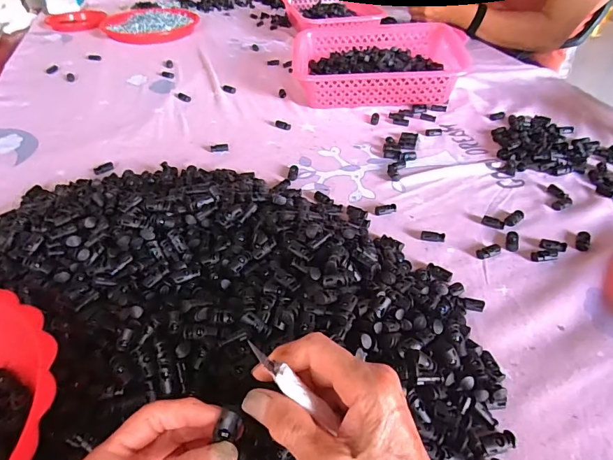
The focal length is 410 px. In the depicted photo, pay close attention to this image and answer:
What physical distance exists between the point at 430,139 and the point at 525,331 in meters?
0.375

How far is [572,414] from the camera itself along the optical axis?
0.338 m

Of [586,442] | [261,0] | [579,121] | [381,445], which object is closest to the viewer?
[381,445]

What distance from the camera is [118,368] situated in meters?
0.330

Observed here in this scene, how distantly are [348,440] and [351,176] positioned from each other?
1.424 feet

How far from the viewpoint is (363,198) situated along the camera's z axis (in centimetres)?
55.9

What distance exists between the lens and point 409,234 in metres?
0.503

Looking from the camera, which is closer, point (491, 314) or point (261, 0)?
point (491, 314)

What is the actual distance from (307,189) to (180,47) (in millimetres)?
665

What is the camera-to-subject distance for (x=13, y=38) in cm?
109.8

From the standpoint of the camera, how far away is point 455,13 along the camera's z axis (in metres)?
1.035

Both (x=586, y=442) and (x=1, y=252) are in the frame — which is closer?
(x=586, y=442)

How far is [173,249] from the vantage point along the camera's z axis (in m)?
0.429

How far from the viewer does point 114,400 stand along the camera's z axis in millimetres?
322

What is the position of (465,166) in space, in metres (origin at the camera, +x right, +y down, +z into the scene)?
(0.237, -0.096, 0.619)

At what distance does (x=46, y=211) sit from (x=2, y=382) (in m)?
0.192

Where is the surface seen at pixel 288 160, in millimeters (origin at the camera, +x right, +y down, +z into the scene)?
(-28, -106, 629)

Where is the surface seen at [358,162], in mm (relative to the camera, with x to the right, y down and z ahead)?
(79, -103, 633)

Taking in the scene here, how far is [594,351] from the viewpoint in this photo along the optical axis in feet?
1.227

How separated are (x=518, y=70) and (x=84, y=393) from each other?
98.9cm

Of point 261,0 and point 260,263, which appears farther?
point 261,0

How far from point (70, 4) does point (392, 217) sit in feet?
4.234

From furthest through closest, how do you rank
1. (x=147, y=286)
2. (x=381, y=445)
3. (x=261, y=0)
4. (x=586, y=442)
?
(x=261, y=0) > (x=147, y=286) > (x=586, y=442) > (x=381, y=445)
